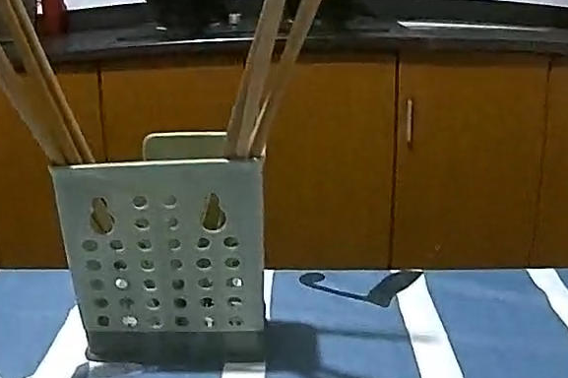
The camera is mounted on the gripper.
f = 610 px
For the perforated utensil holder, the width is 128 millimeters.
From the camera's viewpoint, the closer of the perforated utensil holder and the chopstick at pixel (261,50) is the chopstick.
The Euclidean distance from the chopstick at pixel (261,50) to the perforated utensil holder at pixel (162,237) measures 131 millimeters.
